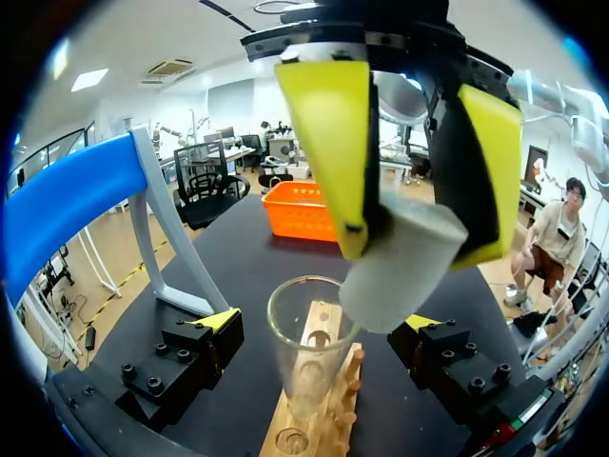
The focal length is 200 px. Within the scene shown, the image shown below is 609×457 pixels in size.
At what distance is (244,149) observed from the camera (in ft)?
6.666

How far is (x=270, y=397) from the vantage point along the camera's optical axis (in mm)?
171

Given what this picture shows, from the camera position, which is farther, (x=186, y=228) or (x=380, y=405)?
(x=186, y=228)

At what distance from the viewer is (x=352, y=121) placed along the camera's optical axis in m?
0.055

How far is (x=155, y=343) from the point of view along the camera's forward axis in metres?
0.198

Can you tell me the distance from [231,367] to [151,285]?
24.5cm

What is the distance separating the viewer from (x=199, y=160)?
1.469m

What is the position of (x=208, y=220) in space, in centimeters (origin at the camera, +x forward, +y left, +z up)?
(119.1, 68.7, 11.7)

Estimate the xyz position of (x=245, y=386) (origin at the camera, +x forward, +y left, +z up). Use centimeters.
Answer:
(18.0, 8.1, -17.3)

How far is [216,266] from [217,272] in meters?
0.022

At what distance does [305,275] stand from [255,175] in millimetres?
3874

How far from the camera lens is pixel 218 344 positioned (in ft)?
0.252

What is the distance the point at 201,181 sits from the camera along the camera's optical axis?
1.486 m

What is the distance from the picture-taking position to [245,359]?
0.694ft

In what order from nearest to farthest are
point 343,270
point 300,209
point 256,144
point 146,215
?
point 146,215 < point 343,270 < point 300,209 < point 256,144

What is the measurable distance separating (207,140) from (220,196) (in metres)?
0.783

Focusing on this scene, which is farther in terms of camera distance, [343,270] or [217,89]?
[217,89]
